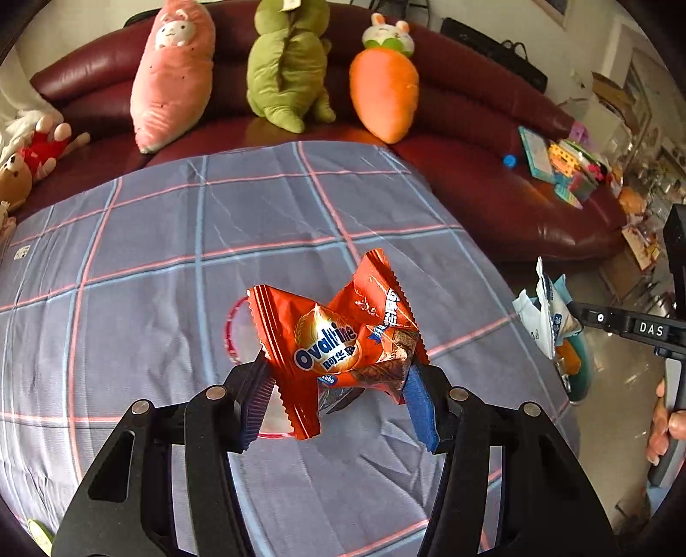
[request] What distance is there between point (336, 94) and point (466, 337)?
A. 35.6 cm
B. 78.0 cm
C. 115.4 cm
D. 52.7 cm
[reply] B
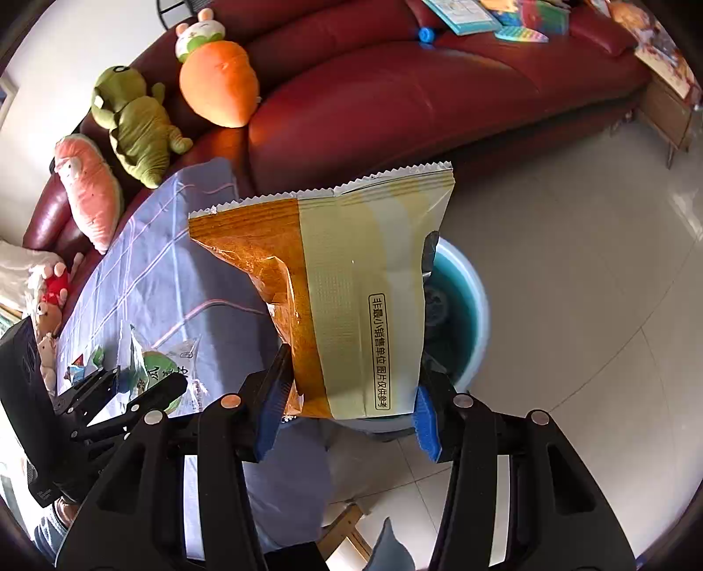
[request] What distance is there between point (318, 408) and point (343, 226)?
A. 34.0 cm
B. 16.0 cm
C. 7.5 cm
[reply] C
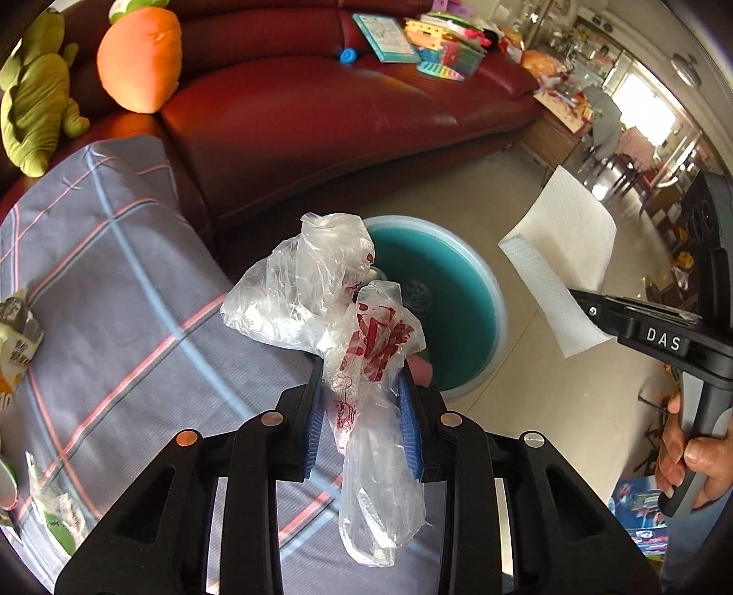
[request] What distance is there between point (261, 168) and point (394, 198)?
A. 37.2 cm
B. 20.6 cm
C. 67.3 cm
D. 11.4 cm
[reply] C
